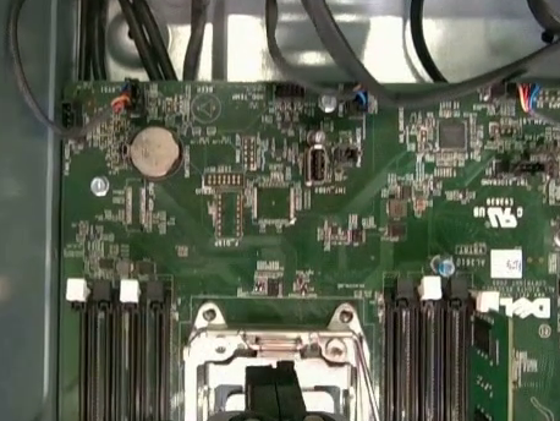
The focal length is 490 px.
From the lens, the point at [538, 137] is about 20.8 centimetres away.
The camera is separated from the point at [519, 247] by 20.8 centimetres.
From where the picture was taken, the point at [180, 77] is about 21.4 centimetres away.
